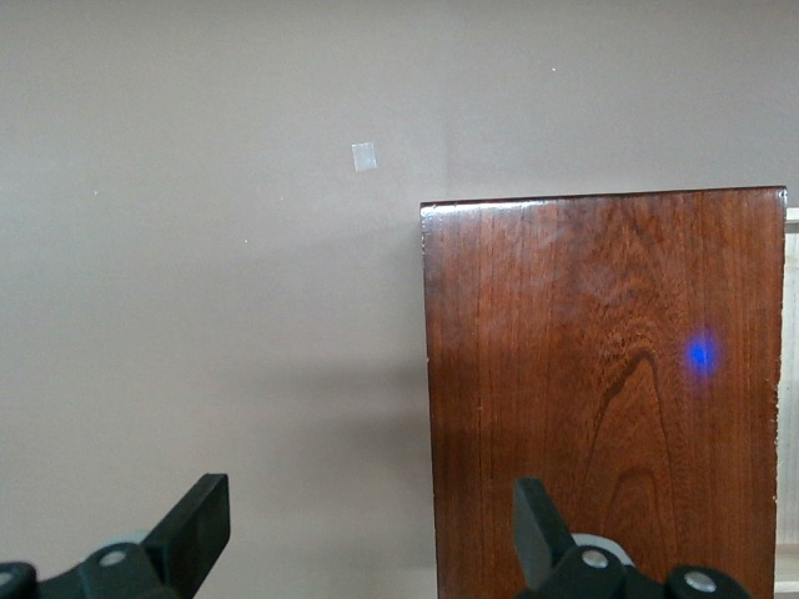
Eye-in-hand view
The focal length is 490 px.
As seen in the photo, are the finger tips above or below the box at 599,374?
below
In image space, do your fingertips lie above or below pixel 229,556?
above
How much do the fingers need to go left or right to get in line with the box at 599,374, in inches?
5.9 in to the right
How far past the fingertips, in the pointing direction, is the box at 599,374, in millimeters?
182 mm
